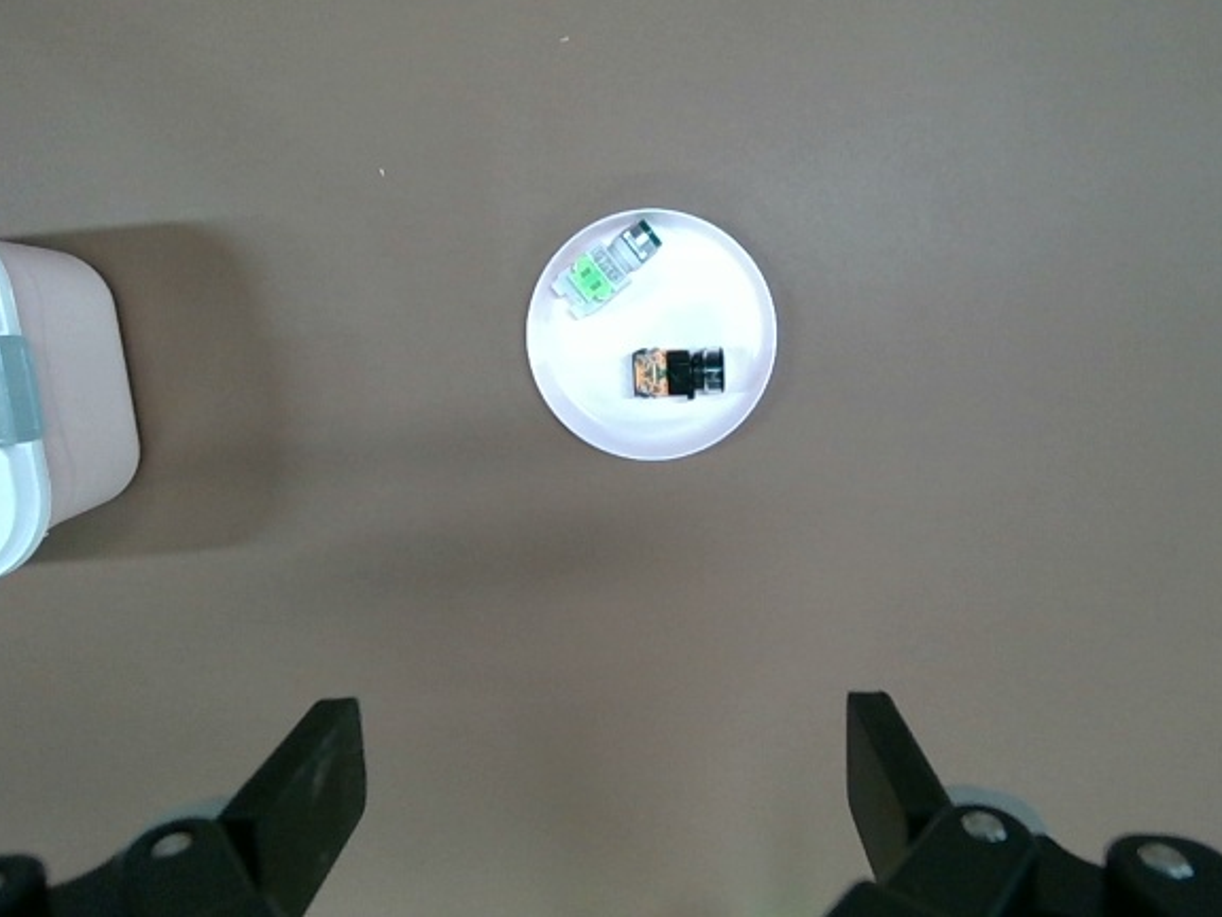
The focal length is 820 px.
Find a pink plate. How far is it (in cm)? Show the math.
Position in the image: (718, 293)
Edge pixels: (562, 245), (741, 424)
Apparent span = sqrt((741 - 562)^2 + (424 - 245)^2) = 253 px
Actual span ≈ 18.6 cm
Distance from the camera = focal length * actual span / apparent span = 820 * 18.6 / 253 = 60.3 cm
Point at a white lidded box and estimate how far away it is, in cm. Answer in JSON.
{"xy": [47, 406], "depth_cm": 52.4}
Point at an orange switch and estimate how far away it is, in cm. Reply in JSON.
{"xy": [675, 368], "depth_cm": 61.6}
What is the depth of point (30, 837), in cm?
70.0
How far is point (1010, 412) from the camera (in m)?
0.622
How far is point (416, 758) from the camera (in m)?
0.677
